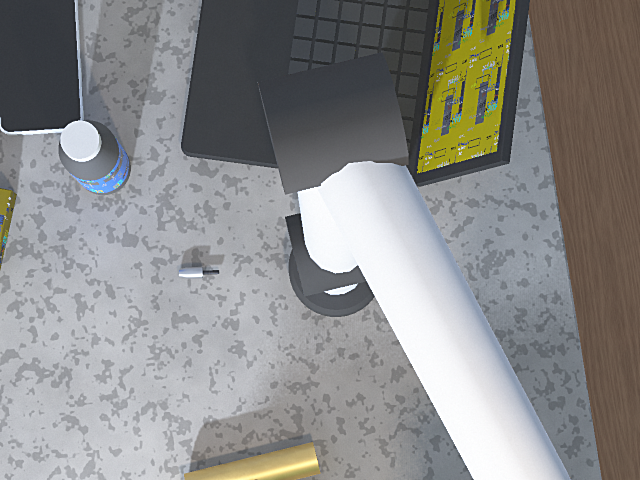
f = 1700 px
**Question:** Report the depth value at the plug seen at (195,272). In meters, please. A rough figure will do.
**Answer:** 1.4 m

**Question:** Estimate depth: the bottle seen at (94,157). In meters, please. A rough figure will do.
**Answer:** 1.3 m

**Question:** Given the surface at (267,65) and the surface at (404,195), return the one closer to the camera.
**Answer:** The surface at (404,195)

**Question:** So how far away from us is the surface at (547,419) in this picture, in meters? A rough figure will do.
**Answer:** 1.4 m

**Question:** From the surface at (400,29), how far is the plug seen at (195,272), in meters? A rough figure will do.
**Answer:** 0.3 m

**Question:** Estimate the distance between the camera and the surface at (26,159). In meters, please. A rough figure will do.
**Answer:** 1.5 m

